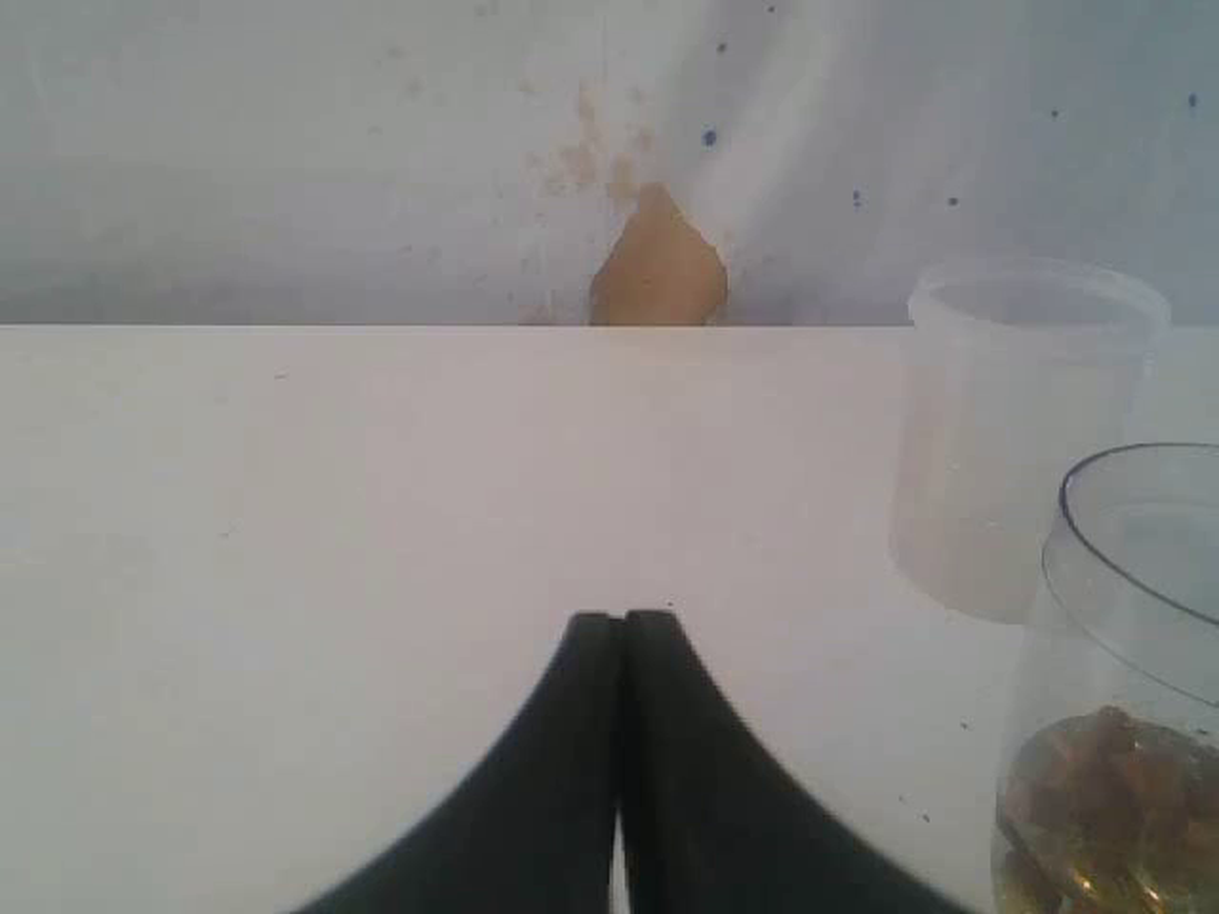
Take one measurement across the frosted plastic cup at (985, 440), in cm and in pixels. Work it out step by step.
Physical span ≈ 15.8 cm
Endpoints: (924, 590), (1059, 261)
Span in pixels = sqrt((1059 - 924)^2 + (590 - 261)^2) = 356 px
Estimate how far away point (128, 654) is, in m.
0.41
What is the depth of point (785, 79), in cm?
62.4
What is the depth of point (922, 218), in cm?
68.6
